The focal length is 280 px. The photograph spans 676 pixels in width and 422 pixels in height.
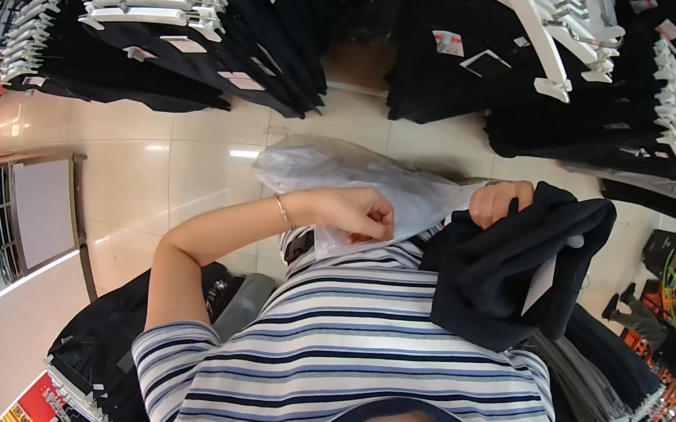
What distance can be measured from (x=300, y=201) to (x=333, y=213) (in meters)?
0.041

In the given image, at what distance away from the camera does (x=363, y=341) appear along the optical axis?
0.199m

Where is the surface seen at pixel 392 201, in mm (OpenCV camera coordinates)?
(84, -15, 427)

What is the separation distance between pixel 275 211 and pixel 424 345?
218 millimetres

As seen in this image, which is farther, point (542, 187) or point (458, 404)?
point (542, 187)

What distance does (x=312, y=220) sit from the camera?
338 mm

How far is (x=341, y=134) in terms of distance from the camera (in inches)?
54.38

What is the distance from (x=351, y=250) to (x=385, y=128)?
112.1 cm

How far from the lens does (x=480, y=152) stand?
133.3 centimetres

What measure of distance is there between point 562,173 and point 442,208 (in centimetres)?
155.8

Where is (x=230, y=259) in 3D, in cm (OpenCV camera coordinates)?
(-63.9, 28.3, 155.8)

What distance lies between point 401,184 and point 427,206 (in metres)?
0.084

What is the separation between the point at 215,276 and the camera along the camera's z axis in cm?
142.4

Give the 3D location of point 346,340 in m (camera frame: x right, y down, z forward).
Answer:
(0.007, 0.099, 0.197)

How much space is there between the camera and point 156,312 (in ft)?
0.760

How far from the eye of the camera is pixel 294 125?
4.506 ft

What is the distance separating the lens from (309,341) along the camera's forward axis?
19.4 cm

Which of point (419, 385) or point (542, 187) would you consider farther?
point (542, 187)

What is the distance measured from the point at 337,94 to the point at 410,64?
0.607 m

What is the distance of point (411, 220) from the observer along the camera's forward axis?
1.318ft
